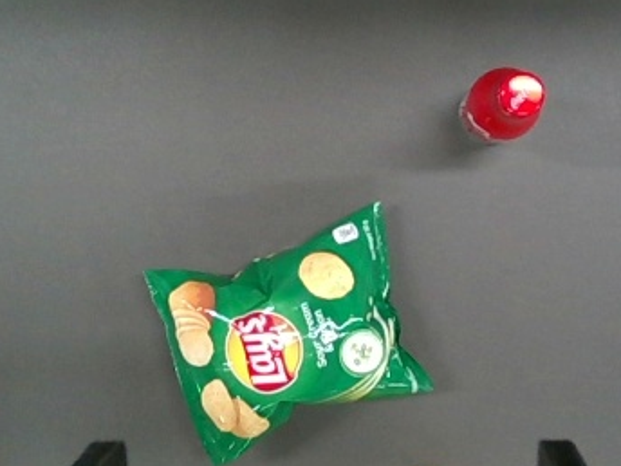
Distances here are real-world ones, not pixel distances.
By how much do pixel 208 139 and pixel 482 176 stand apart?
231 mm

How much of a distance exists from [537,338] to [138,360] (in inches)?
13.39

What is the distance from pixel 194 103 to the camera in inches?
23.62

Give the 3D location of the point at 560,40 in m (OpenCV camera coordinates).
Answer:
(0.207, -0.160, 0.575)

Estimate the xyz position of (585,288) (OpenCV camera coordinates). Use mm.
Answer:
(233, 47, 593)

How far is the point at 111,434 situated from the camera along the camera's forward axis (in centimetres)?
66.8

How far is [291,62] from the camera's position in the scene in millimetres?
592

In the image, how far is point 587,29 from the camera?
57.3 centimetres

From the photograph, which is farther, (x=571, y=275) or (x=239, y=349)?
(x=571, y=275)

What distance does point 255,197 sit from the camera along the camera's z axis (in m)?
0.605

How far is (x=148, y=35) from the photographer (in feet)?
1.957

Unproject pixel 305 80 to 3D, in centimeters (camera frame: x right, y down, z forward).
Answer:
(-0.3, -12.7, 59.3)

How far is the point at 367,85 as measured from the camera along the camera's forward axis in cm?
58.9

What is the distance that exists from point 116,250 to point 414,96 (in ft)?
0.920

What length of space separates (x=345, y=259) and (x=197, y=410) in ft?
0.555

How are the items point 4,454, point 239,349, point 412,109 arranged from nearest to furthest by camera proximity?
point 239,349 < point 412,109 < point 4,454

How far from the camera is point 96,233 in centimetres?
61.8

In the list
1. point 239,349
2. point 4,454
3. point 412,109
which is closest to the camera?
point 239,349

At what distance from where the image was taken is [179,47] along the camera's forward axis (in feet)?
1.955

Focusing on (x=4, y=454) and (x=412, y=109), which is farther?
(x=4, y=454)

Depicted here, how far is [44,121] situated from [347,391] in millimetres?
331

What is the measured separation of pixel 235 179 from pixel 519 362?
0.286 m
